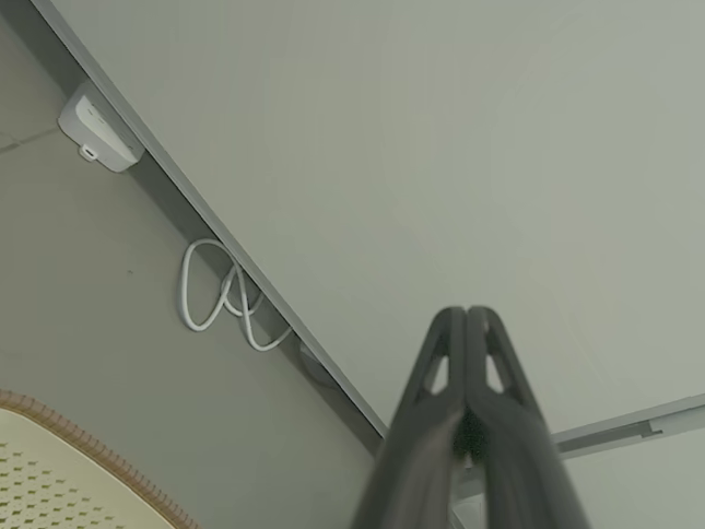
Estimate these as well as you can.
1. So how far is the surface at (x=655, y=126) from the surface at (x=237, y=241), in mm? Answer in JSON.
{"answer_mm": 561}
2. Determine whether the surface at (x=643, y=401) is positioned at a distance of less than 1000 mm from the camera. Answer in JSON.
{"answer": true}
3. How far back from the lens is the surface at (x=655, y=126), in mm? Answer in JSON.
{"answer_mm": 559}
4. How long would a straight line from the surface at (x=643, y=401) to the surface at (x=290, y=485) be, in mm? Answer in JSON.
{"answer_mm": 557}
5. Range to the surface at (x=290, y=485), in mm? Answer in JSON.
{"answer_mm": 807}
